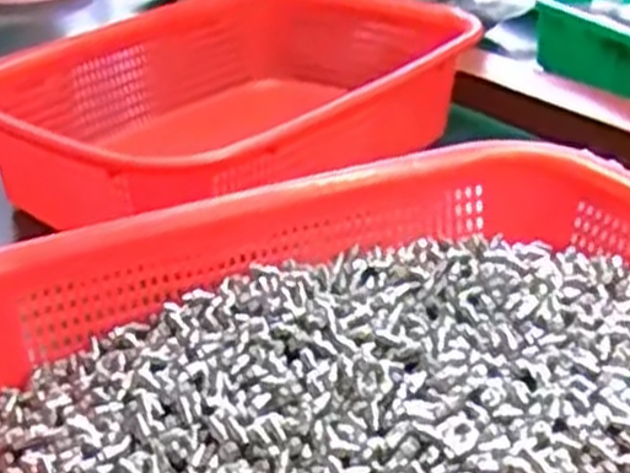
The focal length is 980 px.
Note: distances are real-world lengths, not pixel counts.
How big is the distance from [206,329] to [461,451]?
0.11m

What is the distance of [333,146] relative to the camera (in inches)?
20.43

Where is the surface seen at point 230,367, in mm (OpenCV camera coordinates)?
(-30, 47, 349)

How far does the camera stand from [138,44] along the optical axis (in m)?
0.64

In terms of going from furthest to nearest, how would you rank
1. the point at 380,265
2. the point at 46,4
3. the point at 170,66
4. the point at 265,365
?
the point at 46,4 → the point at 170,66 → the point at 380,265 → the point at 265,365

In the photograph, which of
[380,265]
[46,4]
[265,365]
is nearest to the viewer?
[265,365]

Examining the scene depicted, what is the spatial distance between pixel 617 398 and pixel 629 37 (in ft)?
1.25

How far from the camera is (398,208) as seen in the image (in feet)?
1.42

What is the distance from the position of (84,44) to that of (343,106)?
0.20m

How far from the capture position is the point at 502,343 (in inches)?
14.27

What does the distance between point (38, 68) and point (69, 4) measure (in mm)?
436

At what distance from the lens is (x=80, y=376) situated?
0.35 metres

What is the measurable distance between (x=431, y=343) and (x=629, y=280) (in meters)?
0.09

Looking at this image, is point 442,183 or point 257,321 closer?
point 257,321

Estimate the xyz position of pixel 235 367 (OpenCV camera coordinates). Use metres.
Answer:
(-0.029, 0.047, 0.350)

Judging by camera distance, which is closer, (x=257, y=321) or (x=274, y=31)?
(x=257, y=321)

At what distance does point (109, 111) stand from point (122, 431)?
1.215ft

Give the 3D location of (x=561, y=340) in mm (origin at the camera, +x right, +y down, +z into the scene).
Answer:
(87, 37, 356)

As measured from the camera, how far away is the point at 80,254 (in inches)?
14.81

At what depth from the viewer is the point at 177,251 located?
0.39 m

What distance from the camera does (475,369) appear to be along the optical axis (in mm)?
350

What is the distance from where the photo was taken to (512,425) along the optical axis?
0.32 meters

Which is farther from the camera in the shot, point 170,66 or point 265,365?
point 170,66
